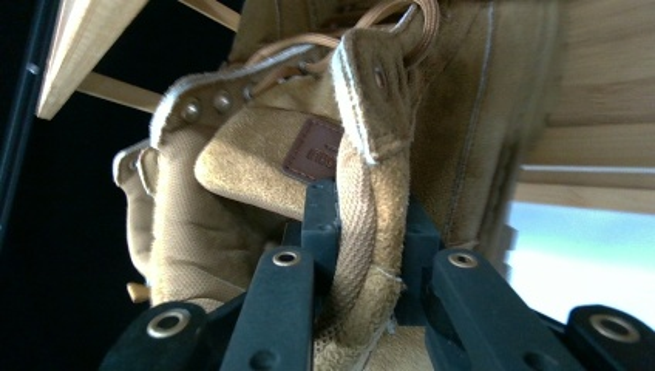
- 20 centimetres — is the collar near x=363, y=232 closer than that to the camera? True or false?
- True.
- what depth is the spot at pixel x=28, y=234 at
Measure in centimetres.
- 83.2 centimetres.
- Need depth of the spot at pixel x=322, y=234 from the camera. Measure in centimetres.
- 8.2 centimetres.
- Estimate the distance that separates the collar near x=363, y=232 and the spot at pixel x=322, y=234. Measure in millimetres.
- 10 millimetres.
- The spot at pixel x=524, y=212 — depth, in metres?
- 0.343 metres.
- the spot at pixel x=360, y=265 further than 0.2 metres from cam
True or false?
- False.
